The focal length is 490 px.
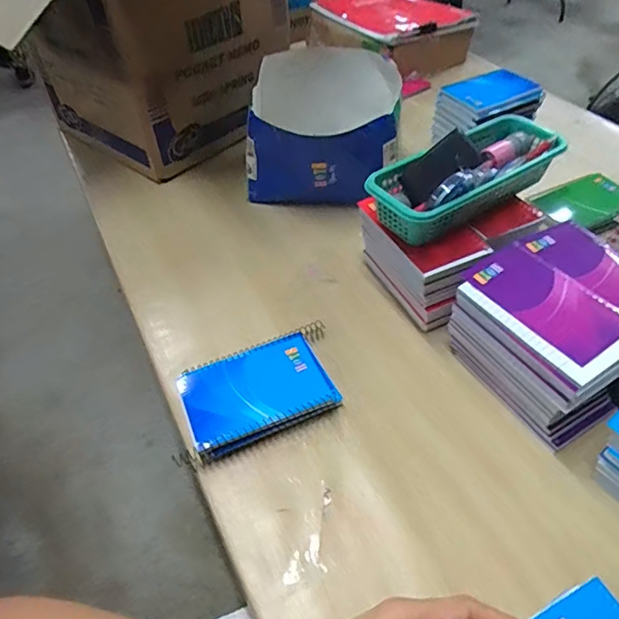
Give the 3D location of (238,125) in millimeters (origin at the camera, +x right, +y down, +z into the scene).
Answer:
(-119, -309, 825)

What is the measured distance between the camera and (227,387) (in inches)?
18.65

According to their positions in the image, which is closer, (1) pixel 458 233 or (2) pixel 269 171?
(1) pixel 458 233

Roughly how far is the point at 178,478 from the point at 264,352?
1.01m

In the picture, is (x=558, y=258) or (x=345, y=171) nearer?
(x=558, y=258)

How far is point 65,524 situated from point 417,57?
151.0cm

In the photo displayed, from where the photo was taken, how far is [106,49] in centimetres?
78.9

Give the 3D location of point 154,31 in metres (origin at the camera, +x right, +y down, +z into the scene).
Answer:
(-0.206, -0.368, 0.650)

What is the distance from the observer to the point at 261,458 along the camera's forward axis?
446 mm

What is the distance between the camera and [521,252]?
481mm

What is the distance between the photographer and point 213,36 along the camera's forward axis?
72.2cm

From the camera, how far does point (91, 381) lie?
1.72 meters

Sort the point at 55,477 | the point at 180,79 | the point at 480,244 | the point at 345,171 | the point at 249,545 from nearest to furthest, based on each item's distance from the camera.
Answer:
the point at 249,545, the point at 480,244, the point at 345,171, the point at 180,79, the point at 55,477

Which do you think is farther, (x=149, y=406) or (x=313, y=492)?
(x=149, y=406)

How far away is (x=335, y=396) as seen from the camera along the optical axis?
475mm

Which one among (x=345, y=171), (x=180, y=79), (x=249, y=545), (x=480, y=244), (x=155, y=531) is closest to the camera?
(x=249, y=545)

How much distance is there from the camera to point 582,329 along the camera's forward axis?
1.349ft

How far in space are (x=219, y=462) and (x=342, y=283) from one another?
27.0cm

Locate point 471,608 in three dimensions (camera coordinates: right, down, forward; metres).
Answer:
(0.091, 0.168, 0.276)

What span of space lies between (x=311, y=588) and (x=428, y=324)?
286 millimetres

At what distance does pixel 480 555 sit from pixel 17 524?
1.48 m

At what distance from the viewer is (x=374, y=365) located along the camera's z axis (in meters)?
0.52

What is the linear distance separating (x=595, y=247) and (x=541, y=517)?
10.61 inches
